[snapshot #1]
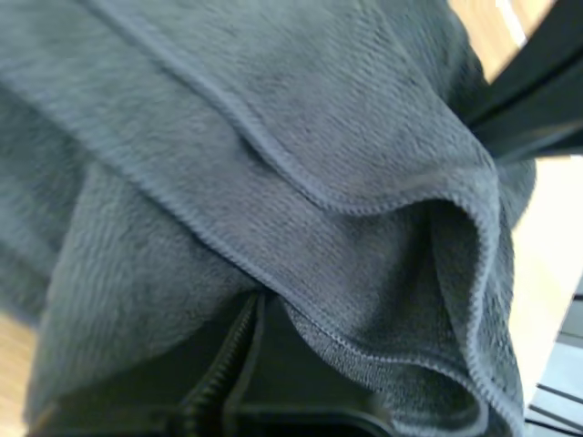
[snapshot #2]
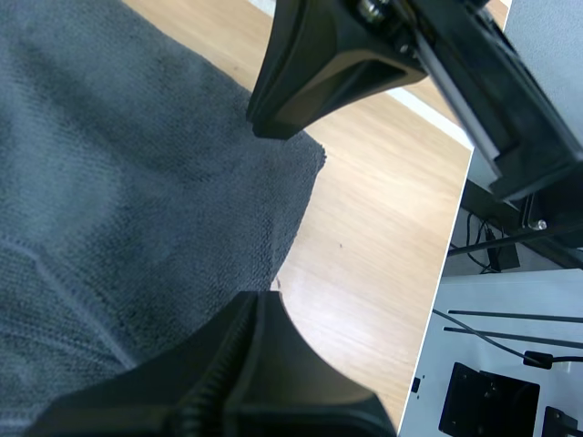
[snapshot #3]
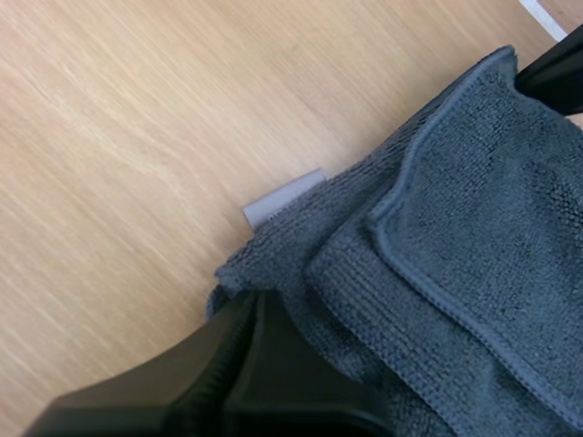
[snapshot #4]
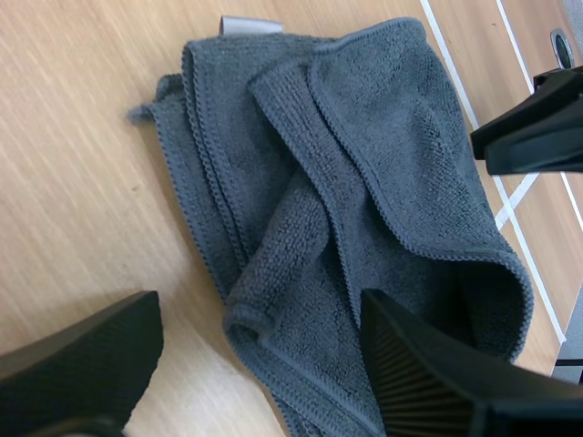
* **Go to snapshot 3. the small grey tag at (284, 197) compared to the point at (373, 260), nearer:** The point at (373, 260).
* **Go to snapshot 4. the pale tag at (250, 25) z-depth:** 5.9in.
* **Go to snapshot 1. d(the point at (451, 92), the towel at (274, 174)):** 4.3in.
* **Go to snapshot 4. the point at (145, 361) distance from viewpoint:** 4.2in.
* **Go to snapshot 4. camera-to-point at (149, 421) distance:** 4.6in.
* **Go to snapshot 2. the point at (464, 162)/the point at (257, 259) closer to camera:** The point at (257, 259).
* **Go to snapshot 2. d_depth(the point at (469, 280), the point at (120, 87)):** 22.8in.
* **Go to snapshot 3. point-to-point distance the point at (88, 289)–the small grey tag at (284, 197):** 2.9in.
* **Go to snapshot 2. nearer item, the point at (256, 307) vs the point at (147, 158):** The point at (256, 307).
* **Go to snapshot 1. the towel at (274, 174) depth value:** 4.9in.
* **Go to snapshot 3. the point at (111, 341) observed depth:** 4.4in.
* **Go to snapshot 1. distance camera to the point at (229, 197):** 4.6in.
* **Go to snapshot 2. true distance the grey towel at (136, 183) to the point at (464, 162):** 8.9in.
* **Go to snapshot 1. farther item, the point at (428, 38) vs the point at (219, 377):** The point at (428, 38).
